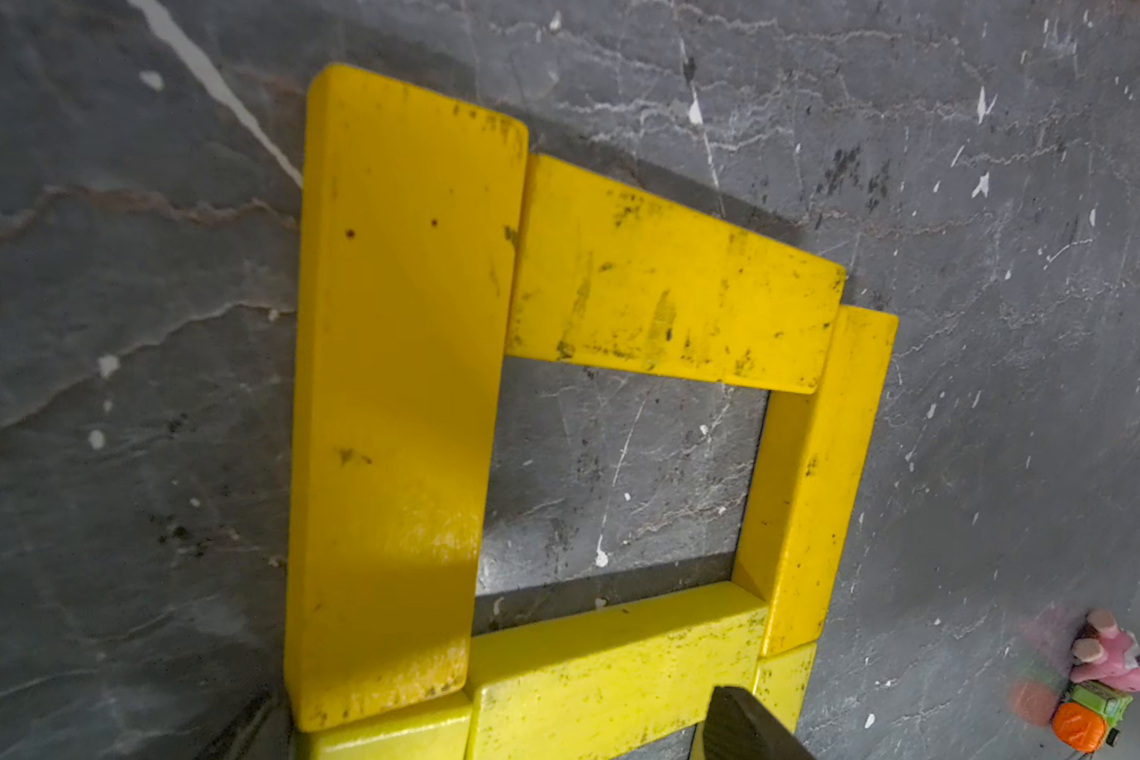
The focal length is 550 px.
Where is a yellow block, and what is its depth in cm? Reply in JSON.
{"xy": [413, 159], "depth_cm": 7.5}
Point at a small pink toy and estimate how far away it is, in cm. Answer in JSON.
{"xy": [1108, 655], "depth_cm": 39.5}
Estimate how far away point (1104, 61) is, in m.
0.212
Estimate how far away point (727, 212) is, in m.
0.128
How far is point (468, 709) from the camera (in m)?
0.103
